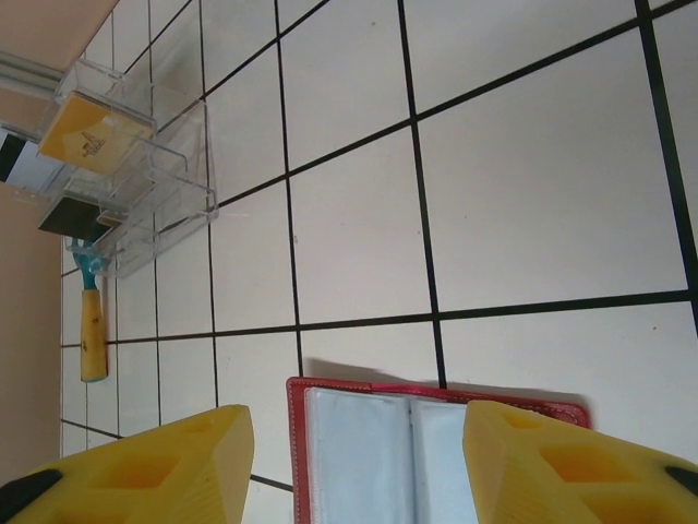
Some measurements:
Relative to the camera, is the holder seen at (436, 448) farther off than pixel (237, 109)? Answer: no
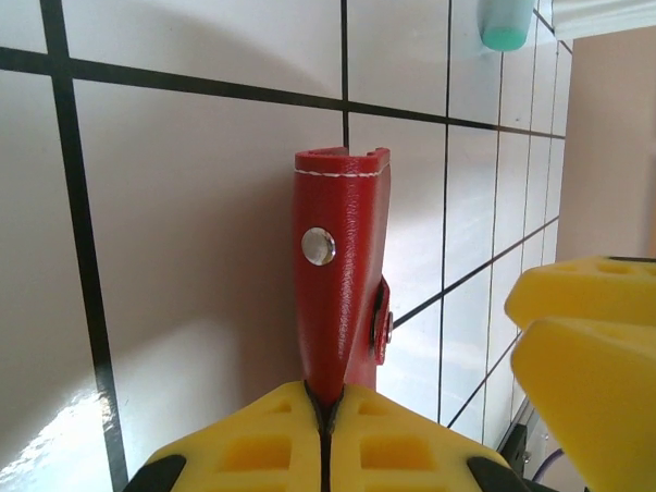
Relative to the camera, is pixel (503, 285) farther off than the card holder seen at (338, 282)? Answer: yes
